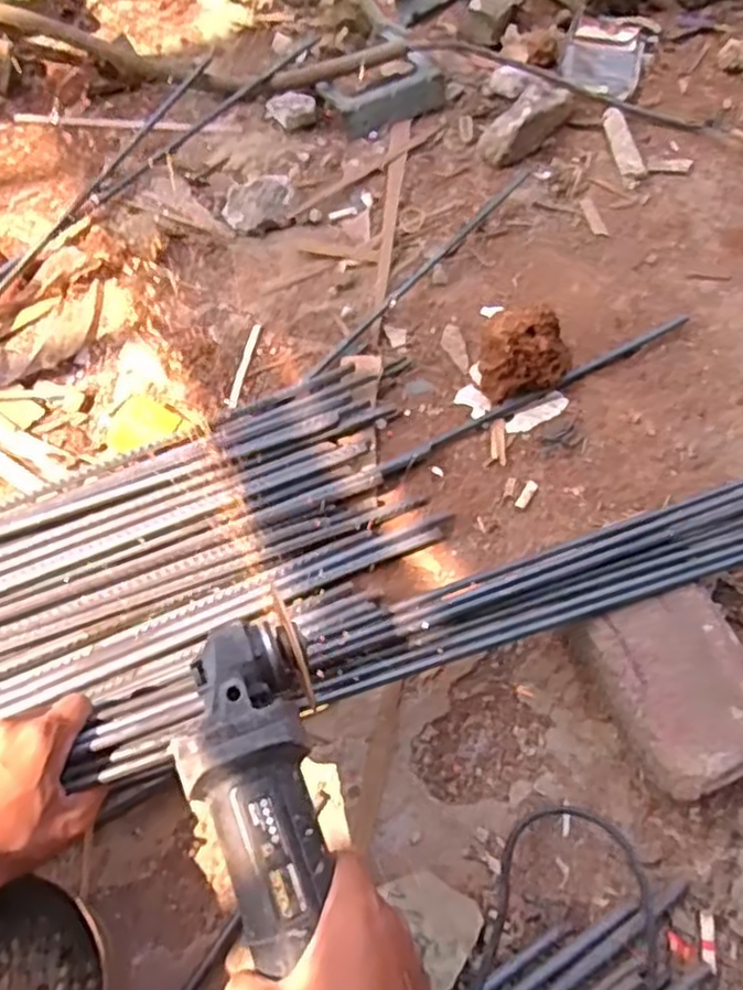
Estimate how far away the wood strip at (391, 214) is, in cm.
80.6
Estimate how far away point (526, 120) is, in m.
0.836
